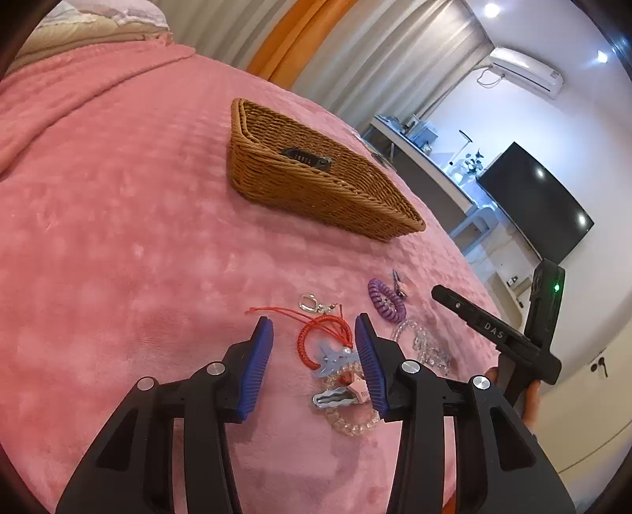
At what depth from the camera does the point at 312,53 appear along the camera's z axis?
4.718ft

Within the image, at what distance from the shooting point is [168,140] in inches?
8.42

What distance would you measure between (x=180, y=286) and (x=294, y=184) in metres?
0.137

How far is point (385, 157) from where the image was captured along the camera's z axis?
2.371 meters

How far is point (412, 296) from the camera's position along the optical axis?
29.9 cm

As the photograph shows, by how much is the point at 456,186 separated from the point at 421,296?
137.7 cm

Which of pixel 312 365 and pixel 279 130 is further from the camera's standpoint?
pixel 279 130

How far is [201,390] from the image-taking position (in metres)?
0.063

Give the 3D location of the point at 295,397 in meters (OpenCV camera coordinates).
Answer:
(-0.012, 0.078, 0.125)

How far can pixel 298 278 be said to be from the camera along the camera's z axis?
7.69 inches

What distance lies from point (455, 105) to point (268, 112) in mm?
2579

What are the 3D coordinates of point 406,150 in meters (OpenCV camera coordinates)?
(0.721, -0.882, 1.697)

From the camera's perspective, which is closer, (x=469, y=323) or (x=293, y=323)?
(x=293, y=323)

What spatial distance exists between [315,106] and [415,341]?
1.319 m

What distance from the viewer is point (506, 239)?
1437 mm

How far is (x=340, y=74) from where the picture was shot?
1.651 meters

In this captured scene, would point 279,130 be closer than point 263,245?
No
